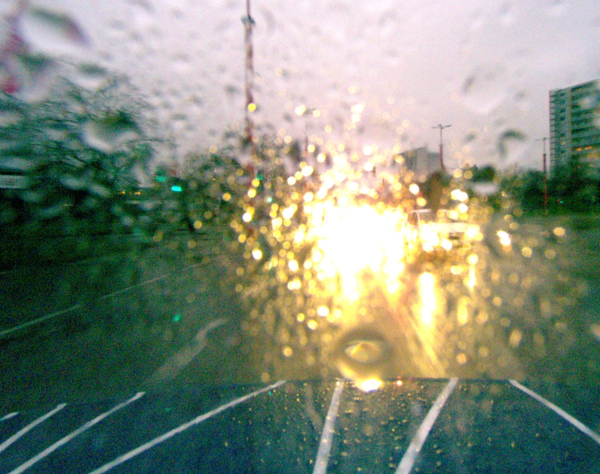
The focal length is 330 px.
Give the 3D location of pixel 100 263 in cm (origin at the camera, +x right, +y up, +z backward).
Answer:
(-640, -82, -1205)

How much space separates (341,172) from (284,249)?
23.1 metres

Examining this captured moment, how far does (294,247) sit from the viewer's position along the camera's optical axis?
14828 millimetres

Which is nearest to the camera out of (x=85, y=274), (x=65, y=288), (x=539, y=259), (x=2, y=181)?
(x=65, y=288)

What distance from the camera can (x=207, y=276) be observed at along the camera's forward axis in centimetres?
913

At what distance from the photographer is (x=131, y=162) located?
40.8 m

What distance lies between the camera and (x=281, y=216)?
4871 cm

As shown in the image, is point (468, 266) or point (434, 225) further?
point (434, 225)

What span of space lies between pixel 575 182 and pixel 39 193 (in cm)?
9067

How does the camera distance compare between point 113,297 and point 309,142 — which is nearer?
point 113,297

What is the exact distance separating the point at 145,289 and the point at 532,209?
264 feet

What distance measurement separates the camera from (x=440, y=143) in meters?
41.9

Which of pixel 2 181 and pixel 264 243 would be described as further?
pixel 264 243

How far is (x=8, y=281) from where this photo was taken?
31.1 feet

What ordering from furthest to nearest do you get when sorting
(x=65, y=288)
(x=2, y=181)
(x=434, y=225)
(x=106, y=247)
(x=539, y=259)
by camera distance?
(x=106, y=247) > (x=2, y=181) > (x=434, y=225) > (x=539, y=259) > (x=65, y=288)

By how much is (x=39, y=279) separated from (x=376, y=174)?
1229 inches

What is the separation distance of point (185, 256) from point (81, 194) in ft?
121

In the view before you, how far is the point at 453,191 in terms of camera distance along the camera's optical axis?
6432 centimetres

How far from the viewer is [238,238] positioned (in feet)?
68.2

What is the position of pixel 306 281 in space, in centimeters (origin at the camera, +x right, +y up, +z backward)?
(22, -102, -786)

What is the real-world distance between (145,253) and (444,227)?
38.9ft

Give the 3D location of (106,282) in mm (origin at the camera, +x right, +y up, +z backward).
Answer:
(-4624, -1060, -9002)

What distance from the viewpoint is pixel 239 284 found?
318 inches
